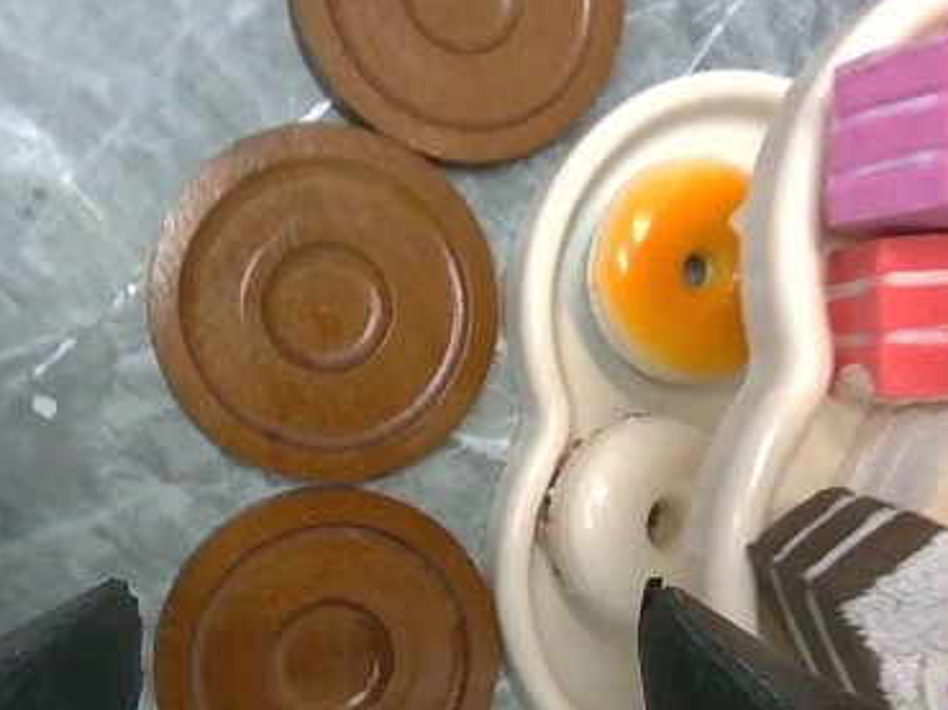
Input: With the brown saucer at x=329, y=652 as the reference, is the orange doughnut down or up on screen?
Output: up
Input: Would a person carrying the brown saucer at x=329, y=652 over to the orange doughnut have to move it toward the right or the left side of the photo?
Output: right
